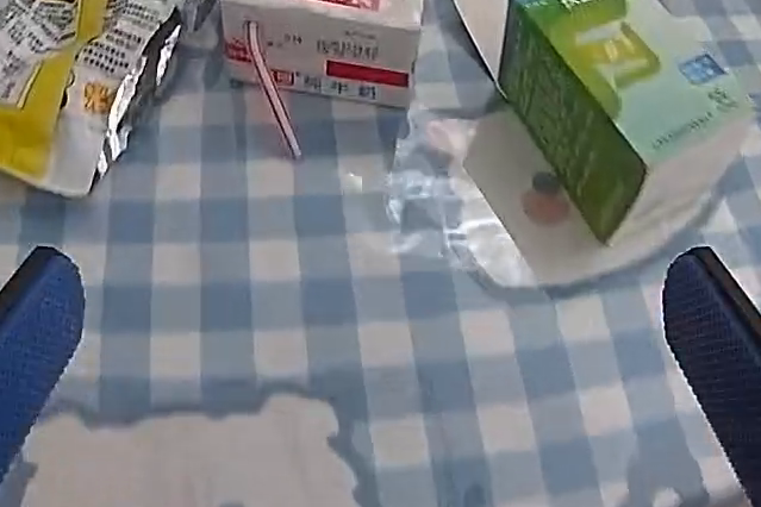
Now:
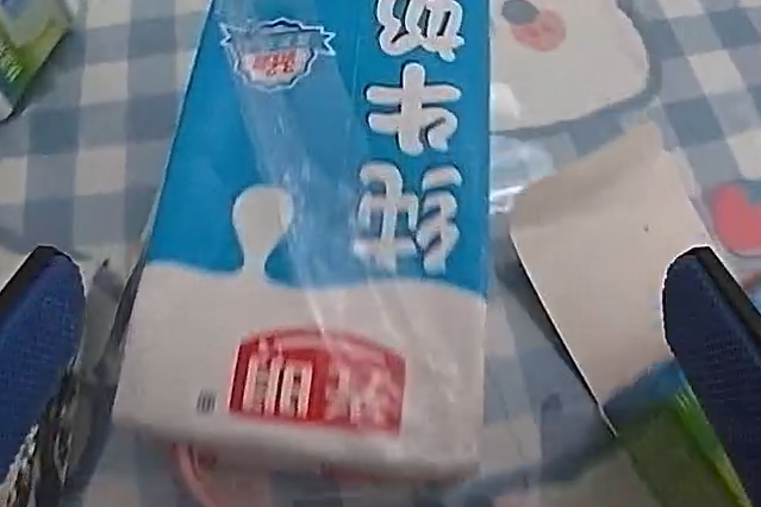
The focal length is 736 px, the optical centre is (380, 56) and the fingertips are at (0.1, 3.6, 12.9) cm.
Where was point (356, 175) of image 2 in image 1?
out of view
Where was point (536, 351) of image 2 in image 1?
[457, 52]
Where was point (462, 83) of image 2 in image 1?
out of view
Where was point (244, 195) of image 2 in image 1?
out of view
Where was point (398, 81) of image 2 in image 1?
out of view
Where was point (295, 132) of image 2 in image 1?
out of view
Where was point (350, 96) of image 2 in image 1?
out of view
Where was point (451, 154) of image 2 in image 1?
out of view
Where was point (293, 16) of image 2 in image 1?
out of view
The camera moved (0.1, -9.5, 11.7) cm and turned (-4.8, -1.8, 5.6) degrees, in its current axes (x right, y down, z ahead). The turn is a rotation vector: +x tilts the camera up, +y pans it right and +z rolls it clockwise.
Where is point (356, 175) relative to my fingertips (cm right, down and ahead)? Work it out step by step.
Match in image 1: out of view, so can't triangulate
Estimated depth ~ 13.9 cm
Right of the camera = (x - centre x) * depth / focal length = (356 - 380) * 13.9 / 736 = -0.5 cm
Down from the camera = (y - centre y) * depth / focal length = (175 - 56) * 13.9 / 736 = 2.2 cm
From the fingertips = (right, down, depth) - fingertips = (-0.5, 2.2, 13.9) - (0.1, 3.6, 12.9) = (-0.6, -1.4, 1.0) cm
Between the fingers? maybe
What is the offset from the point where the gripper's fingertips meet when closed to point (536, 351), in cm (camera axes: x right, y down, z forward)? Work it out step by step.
Match in image 1: (457, 52)
Lens distortion: large, but it has little effect on this depth
Corrected for the turn = (457, 52) rotated by (4.8, 1.8, -5.6) degrees = (477, -19)
Shift in y = -19 - 351 = -370 px
Pixels from centre = -19 - 56 = -75 px
Depth = (focal length * move down - pixels from centre * move ahead) / shift = (736 * (-9.5) - (-75) * 11.7) / (-370) = (-6992 - (-877.5)) / (-370) = -6114.5 / (-370) = 16.5 cm
Right of the camera ~ 3.8 cm
Down from the camera ~ 7.1 cm
From the fingertips = (right, down, depth) - fingertips = (3.8, 7.1, 16.5) - (0.1, 3.6, 12.9) = (3.7, 3.5, 3.6) cm
Between the fingers? no
